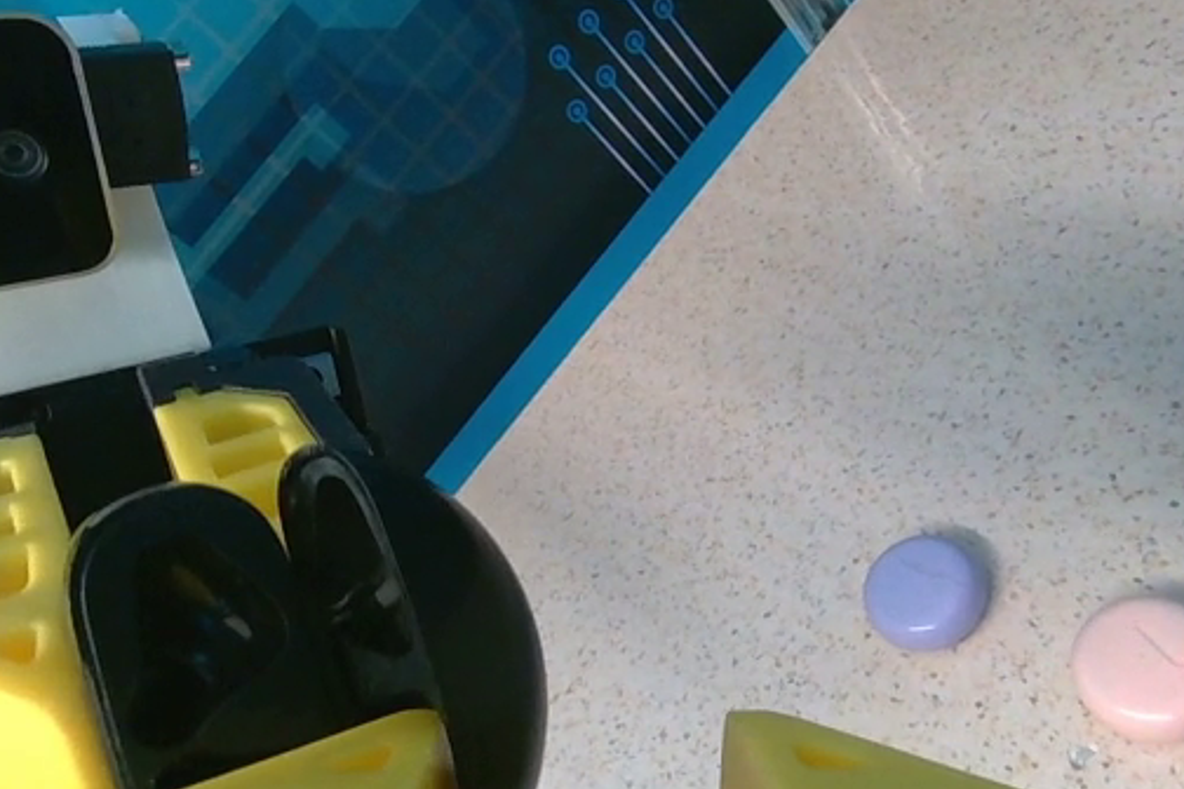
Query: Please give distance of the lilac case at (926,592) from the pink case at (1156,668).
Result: around 3.4 inches
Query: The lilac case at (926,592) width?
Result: around 1.9 inches
